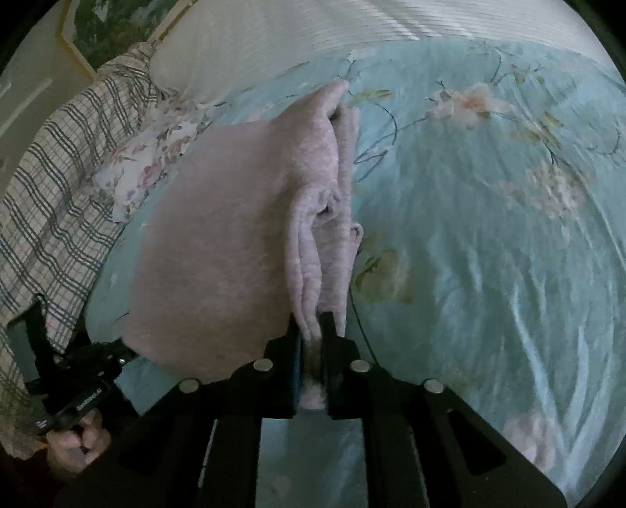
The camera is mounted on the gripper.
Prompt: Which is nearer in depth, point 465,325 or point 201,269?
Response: Closer: point 465,325

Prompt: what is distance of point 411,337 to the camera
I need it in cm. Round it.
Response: Roughly 10 cm.

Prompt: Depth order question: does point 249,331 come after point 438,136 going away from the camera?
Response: no

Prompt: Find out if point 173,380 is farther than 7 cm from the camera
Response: yes

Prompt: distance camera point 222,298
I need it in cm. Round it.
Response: Close to 14 cm.

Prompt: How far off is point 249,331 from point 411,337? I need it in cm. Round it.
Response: Looks like 8 cm.

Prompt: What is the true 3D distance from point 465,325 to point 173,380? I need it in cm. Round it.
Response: Roughly 21 cm in a straight line.

